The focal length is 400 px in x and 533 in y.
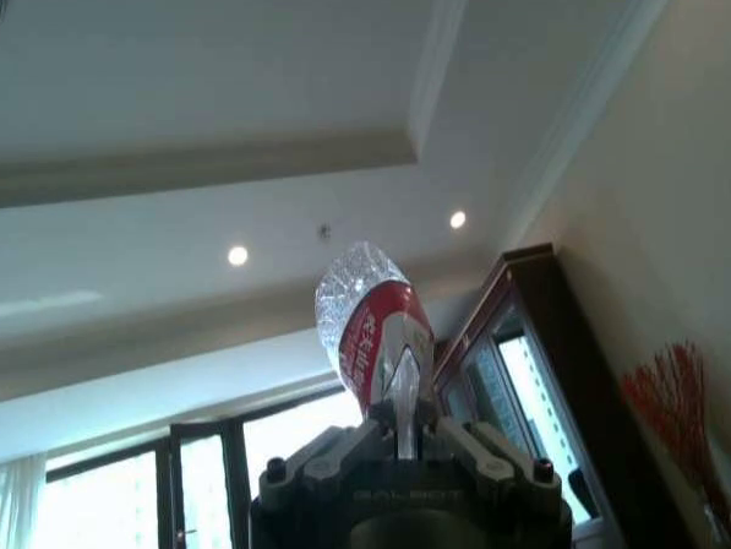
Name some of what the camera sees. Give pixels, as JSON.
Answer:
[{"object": "bottle", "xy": [369, 327]}]

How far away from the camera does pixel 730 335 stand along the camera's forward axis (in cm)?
180.4

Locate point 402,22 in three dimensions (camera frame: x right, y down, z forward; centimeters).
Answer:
(17.7, -89.7, 189.7)

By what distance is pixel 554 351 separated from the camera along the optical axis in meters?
2.407

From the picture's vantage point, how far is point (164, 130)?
1.872m

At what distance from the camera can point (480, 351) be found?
308.1 cm

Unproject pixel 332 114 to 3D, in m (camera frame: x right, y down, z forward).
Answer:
(-0.174, -0.641, 2.142)

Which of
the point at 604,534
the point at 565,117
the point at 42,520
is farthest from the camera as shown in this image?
the point at 42,520

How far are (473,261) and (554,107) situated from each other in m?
1.300

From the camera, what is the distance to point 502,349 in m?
2.817

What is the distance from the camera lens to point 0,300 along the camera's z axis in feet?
6.905

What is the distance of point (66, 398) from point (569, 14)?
337.5 cm

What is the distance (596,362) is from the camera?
2.438 meters

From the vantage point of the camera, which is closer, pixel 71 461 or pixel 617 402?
pixel 617 402

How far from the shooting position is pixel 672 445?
1.908m

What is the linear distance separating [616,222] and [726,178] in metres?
0.579

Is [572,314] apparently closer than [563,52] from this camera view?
No

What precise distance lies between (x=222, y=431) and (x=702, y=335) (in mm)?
3608
